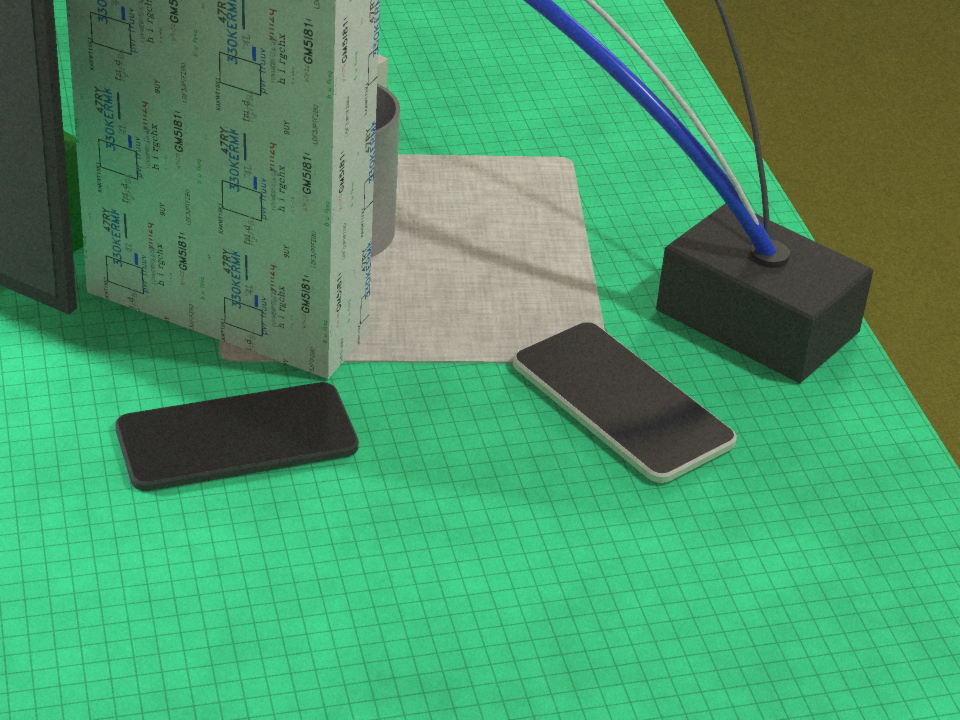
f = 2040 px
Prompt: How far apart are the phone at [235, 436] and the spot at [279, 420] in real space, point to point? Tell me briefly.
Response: 0.03 metres or so.

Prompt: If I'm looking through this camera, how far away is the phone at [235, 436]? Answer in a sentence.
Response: I'd say 1.32 metres.

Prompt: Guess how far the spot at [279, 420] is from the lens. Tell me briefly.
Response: Close to 1.34 metres.

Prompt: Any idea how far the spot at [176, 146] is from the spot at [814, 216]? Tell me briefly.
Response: About 1.91 metres.

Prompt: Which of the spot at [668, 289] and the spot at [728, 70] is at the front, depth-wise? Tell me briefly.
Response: The spot at [668, 289], it seems.

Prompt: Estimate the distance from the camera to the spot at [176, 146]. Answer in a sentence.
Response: The depth is 1.33 metres.

